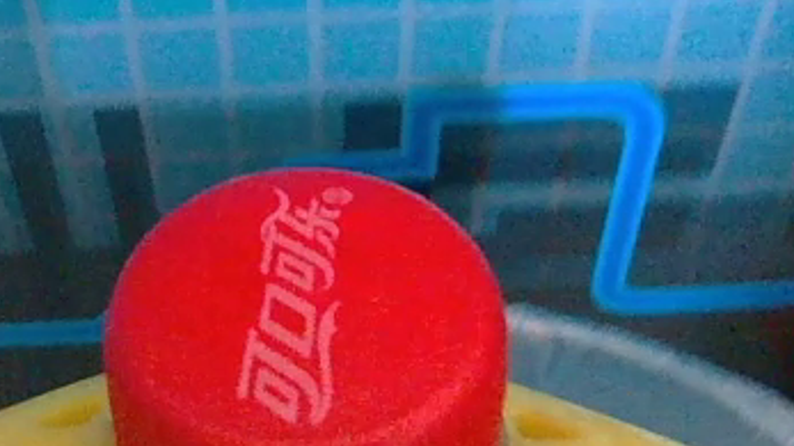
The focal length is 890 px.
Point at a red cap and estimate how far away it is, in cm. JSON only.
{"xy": [305, 341], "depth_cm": 6.8}
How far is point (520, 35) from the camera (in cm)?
36.9
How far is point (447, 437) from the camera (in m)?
0.064
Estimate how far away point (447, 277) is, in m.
0.073
